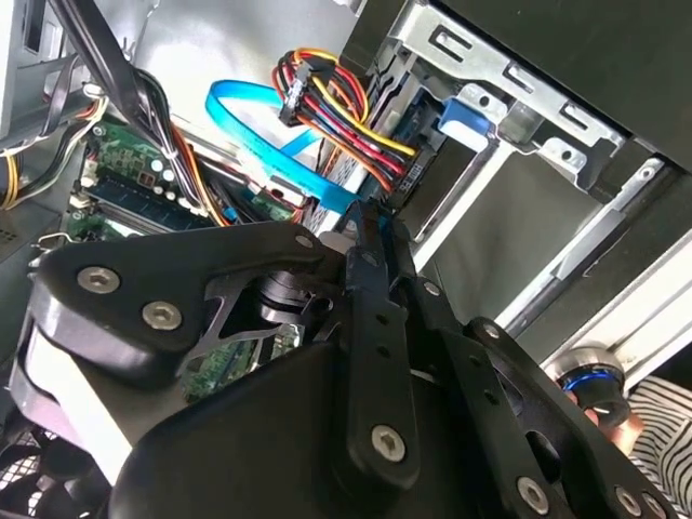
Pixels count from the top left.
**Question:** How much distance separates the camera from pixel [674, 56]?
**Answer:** Its depth is about 11.5 centimetres.

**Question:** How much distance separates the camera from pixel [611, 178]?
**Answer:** Its depth is about 14.0 centimetres.

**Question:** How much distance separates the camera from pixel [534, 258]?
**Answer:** Its depth is about 17.7 centimetres.

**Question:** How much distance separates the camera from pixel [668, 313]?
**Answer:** Its depth is about 38.3 centimetres.

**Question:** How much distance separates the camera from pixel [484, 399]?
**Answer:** Its depth is about 8.3 centimetres.

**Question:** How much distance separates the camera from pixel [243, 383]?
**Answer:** Its depth is about 7.1 centimetres.

